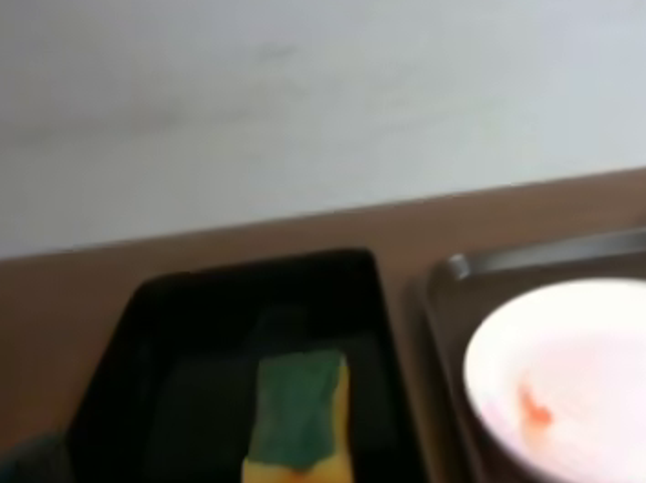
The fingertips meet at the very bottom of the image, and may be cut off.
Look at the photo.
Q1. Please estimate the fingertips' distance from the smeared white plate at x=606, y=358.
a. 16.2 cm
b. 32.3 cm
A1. b

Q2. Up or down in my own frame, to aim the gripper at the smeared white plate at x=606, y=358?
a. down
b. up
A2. a

